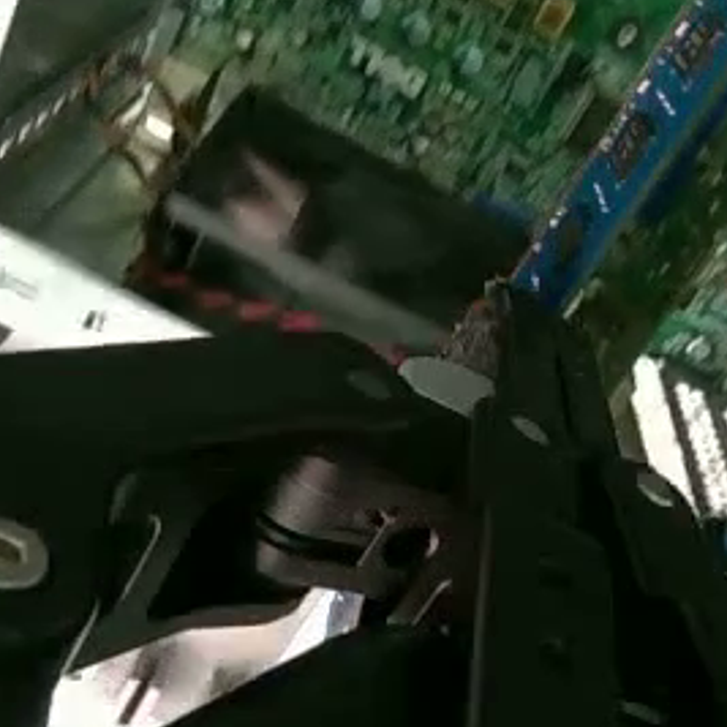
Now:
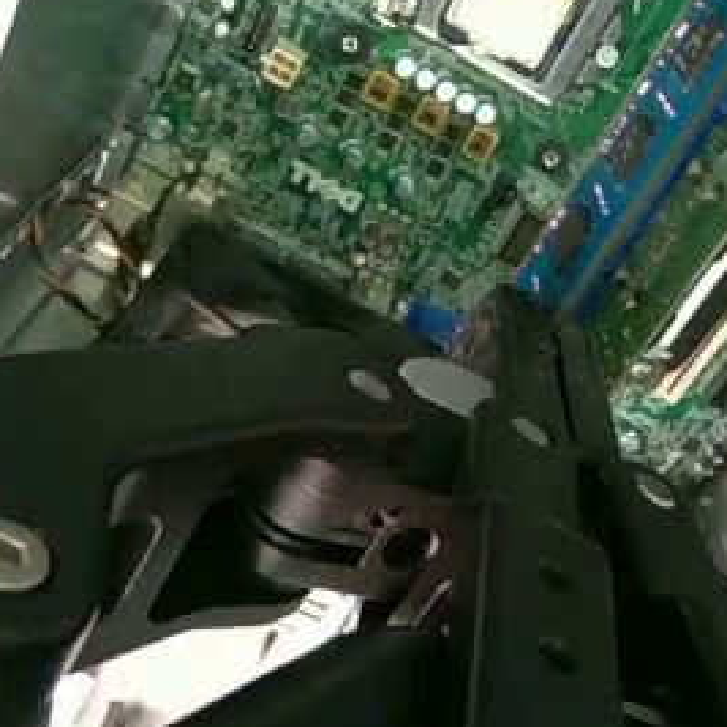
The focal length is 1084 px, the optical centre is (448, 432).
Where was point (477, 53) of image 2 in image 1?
out of view
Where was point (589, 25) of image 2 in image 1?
out of view
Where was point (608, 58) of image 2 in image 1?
out of view
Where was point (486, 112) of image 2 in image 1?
out of view
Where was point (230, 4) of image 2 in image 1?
out of view
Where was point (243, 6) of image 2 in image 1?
out of view
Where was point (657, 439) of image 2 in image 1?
out of view
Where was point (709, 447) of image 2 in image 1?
out of view
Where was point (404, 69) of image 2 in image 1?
out of view
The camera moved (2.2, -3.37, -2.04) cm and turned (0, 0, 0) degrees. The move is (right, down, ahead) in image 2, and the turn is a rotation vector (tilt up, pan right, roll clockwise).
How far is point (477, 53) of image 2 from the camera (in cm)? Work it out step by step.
In image 1: out of view, so can't triangulate
Estimated depth ≈ 33.7 cm
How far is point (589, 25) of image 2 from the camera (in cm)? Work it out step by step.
In image 1: out of view, so can't triangulate
Estimated depth ≈ 33.2 cm
